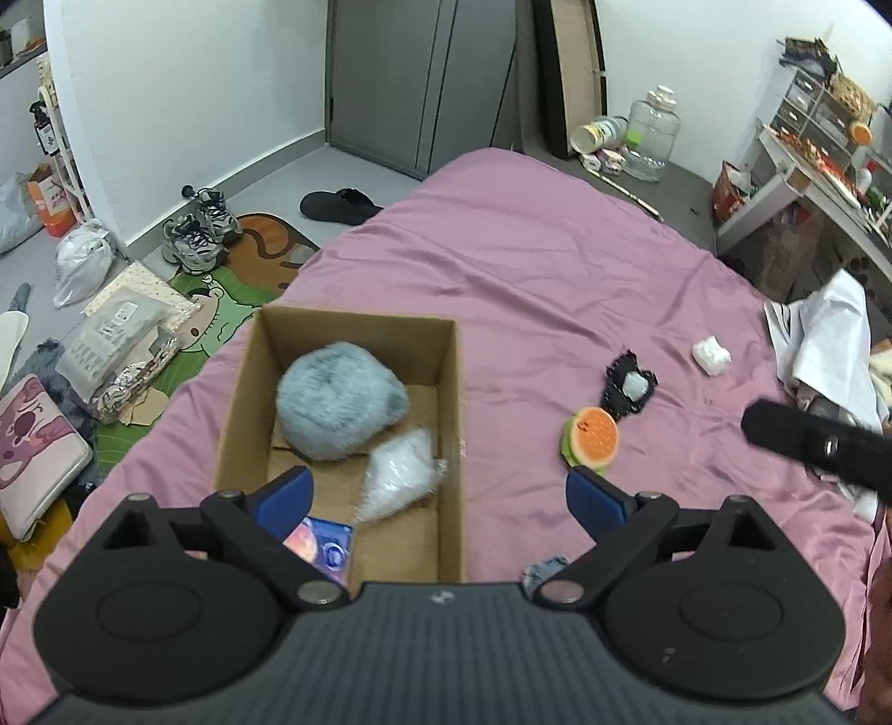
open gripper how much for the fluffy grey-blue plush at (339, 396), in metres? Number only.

0.091

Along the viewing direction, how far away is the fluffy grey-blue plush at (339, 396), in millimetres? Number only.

281

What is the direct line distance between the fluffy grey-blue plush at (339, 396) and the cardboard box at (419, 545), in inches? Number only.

5.0

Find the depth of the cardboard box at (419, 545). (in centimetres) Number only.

29.3

